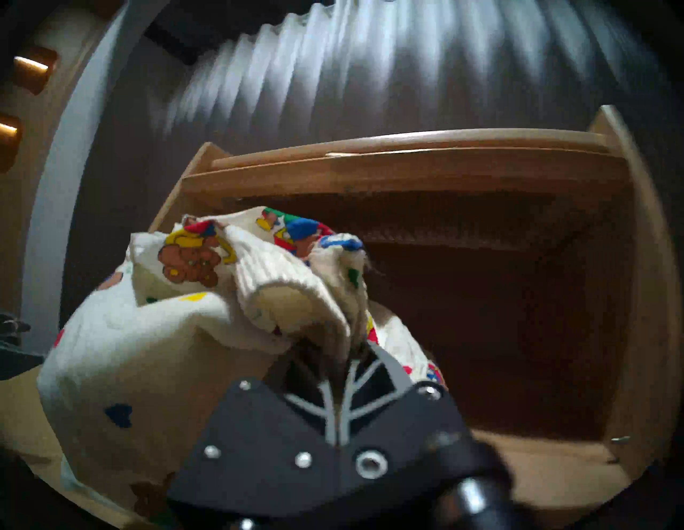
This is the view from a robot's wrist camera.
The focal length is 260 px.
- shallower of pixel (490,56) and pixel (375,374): pixel (375,374)
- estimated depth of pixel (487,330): 16 inches
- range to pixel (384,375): 3 inches
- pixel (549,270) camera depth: 10 inches
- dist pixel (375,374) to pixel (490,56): 37 inches
